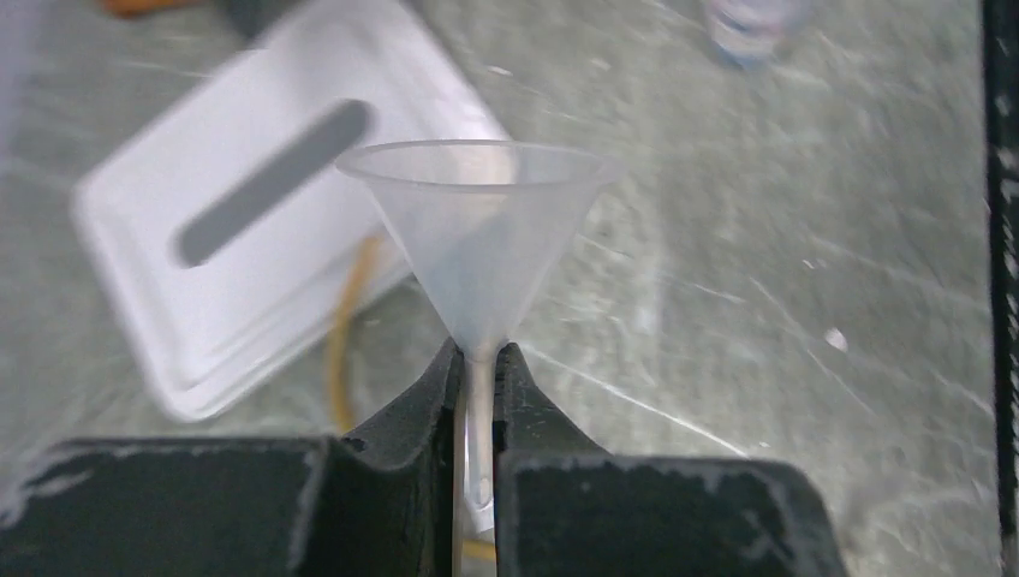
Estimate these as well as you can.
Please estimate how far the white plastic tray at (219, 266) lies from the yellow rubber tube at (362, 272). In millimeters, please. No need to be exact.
109 mm
